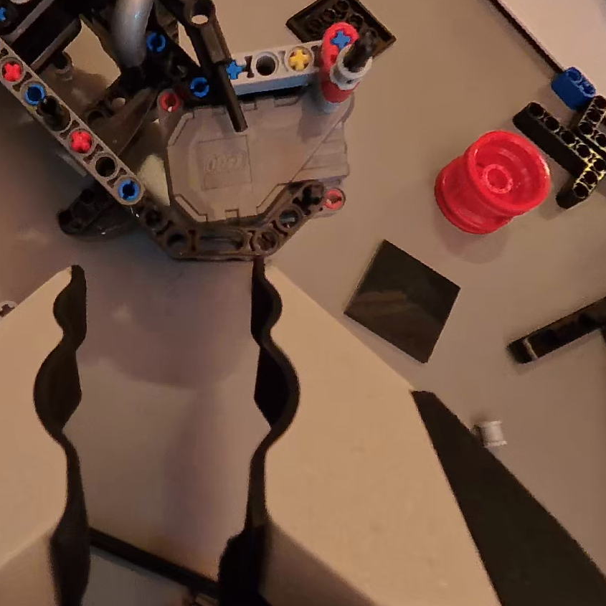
What's the 3D distance the point at [604, 492] to the point at [11, 410]? Tell me briefly.
Answer: approx 206 mm
i need the depth for the point at [333, 292]
Tell me briefly.
Answer: Looks like 207 mm.
Tell me: the point at [562, 594] or the point at [275, 394], which is nearer the camera? Tell me briefly.
Answer: The point at [562, 594] is in front.
